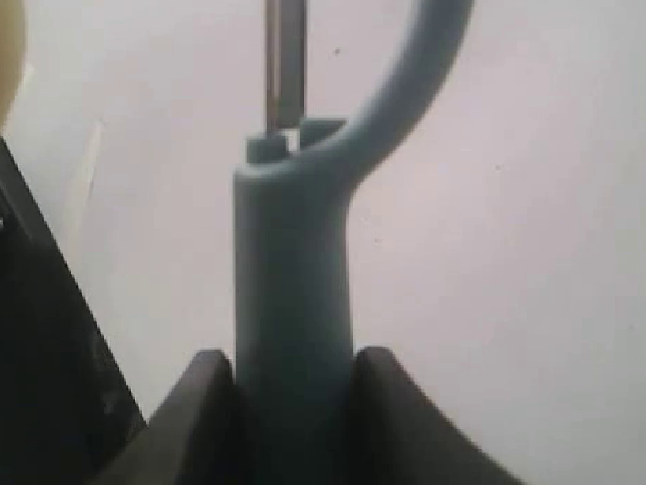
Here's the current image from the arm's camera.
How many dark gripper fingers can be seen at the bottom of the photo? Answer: Two dark gripper fingers can be seen.
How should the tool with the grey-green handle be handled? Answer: Grip it firmly by the thick handle and keep clear of the metal strip in case it has a sharp edge.
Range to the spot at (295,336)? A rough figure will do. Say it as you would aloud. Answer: four inches
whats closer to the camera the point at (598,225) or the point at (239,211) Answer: the point at (239,211)
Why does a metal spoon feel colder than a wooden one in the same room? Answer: Metal conducts heat away from your hand faster than wood does, so it feels colder even at the same temperature.
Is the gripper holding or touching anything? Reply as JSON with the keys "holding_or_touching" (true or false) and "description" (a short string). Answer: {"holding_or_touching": true, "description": "a grey-green handle with a curved arm and a metal strip"}
